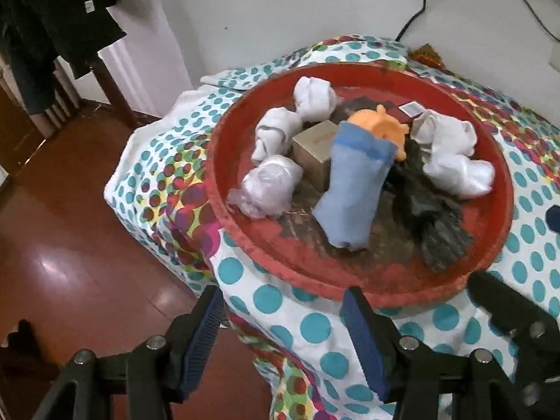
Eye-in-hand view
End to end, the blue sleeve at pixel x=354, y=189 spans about 9.2 centimetres.
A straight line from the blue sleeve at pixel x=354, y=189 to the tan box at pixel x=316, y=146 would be 6.4 centimetres long.
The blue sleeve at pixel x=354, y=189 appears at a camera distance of 19.1 centimetres.
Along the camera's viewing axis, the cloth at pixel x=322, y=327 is 19.4 centimetres out.
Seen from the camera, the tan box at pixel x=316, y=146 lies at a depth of 23.2 centimetres.
